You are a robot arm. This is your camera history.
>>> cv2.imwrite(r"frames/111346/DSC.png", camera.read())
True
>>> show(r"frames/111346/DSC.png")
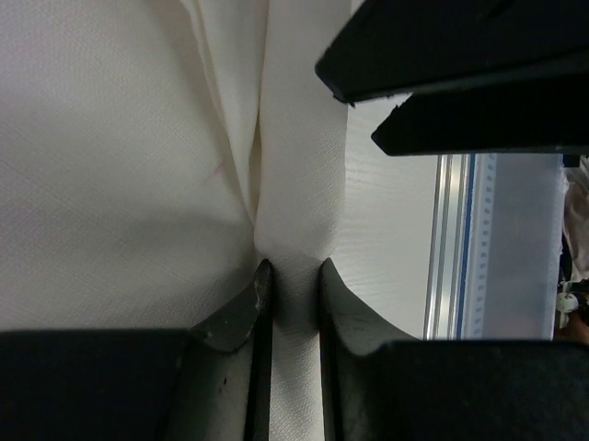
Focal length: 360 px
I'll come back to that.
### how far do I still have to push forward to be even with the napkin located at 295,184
0.016 m.

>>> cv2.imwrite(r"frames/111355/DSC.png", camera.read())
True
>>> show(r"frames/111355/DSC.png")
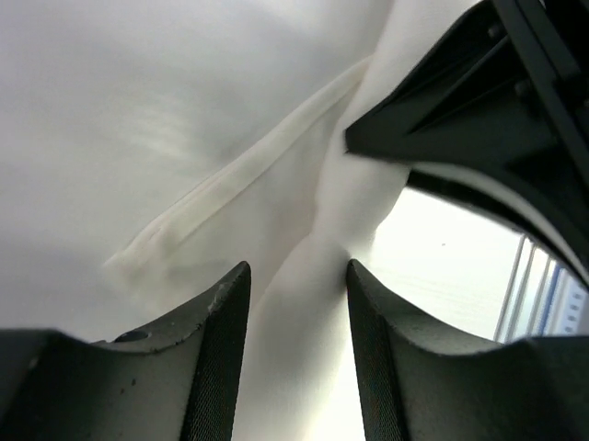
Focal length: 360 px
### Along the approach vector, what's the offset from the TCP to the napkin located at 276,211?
0.029 m.

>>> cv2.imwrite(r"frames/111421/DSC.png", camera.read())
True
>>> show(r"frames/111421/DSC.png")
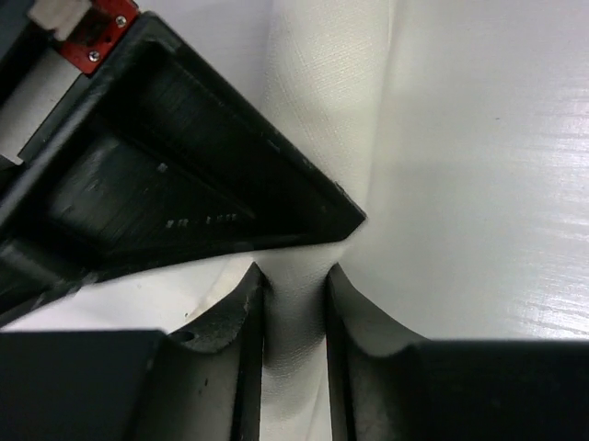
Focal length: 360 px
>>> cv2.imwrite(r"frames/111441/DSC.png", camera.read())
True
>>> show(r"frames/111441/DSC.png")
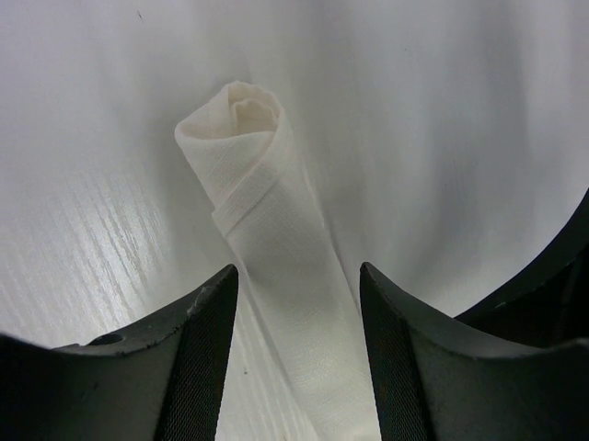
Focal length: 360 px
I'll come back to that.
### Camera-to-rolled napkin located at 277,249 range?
0.167 m.

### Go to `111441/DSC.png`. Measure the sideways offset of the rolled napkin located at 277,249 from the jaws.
0.009 m to the left.

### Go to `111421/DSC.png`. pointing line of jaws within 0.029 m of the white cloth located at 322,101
Nope.

